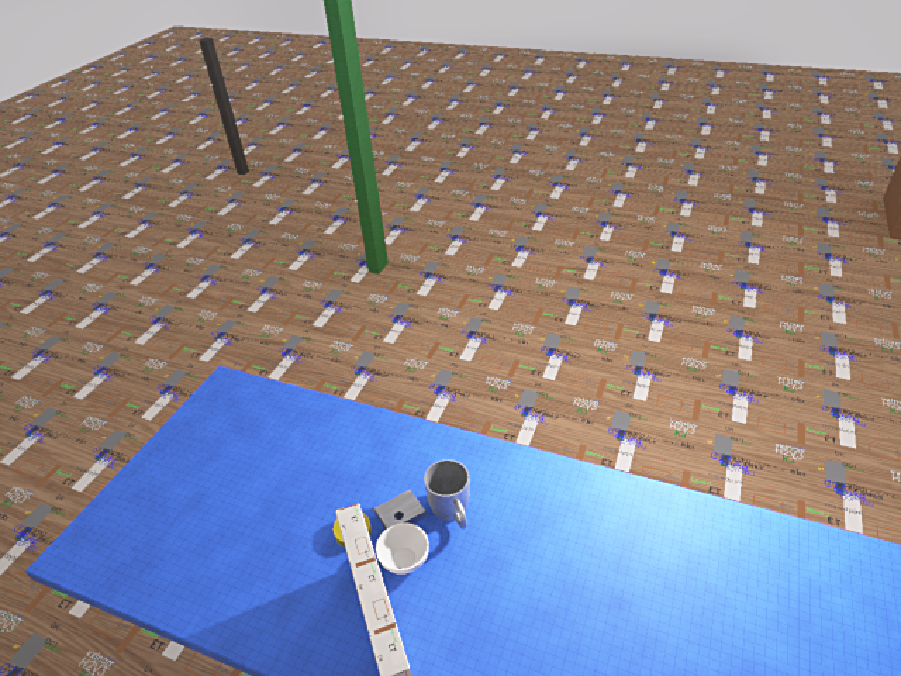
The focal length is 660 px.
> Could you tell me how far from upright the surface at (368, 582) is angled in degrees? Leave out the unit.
90
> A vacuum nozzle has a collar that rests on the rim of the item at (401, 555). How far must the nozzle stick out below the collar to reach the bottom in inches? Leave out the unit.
1.3
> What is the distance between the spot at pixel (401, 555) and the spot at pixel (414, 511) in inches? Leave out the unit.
2.9
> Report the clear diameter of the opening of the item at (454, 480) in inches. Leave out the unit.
2.7
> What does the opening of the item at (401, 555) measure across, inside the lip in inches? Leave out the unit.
3.0
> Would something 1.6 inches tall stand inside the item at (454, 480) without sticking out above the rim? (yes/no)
yes
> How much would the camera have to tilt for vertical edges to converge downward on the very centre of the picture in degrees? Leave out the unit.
49
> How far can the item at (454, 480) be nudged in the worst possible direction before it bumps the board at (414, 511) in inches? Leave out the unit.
0.4
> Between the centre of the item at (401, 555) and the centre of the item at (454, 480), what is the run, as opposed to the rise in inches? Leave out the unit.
4.8
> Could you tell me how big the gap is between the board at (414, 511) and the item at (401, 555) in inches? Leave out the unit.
0.4
